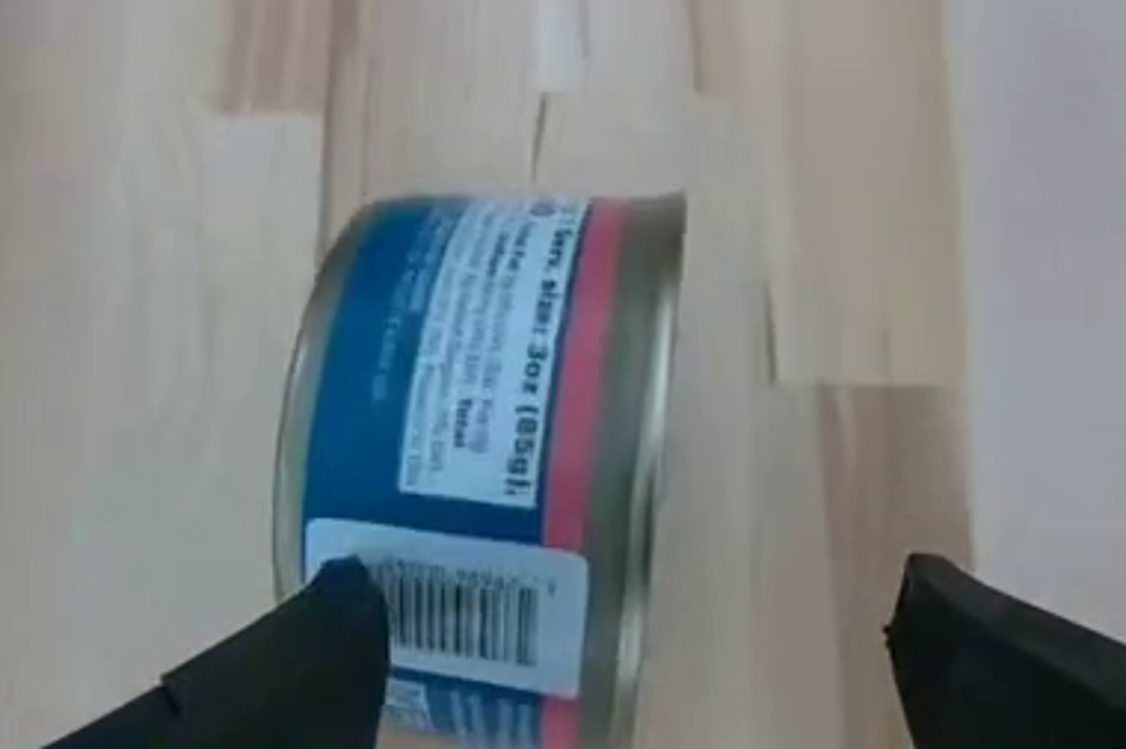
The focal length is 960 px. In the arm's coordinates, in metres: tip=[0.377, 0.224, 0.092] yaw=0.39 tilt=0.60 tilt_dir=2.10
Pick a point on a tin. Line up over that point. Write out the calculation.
Tin: at (475, 475)
Where the gripper would land: (636, 611)
Offset right in the picture ≈ -0.018 m
Offset up in the picture ≈ 0.015 m
Picture right, in the arm's axes = (cos(yaw), sin(yaw)) = (cos(0.39), sin(0.39)) = (0.925, 0.380)
Picture up, in the arm's axes = (-sin(yaw), cos(yaw)) = (-0.380, 0.925)
Move = offset right × picture right + offset up × picture up = -0.018 × (0.925, 0.380) + 0.015 × (-0.380, 0.925) = (-0.022, 0.007) m
Target = tip + move = (0.377, 0.224) + (-0.022, 0.007) = (0.355, 0.231) m
Distance to move = √((-0.022)² + 0.007²) = 0.023 m
Lined up already (within 0.02 m)? 0.023 ≥ 0.02, so no
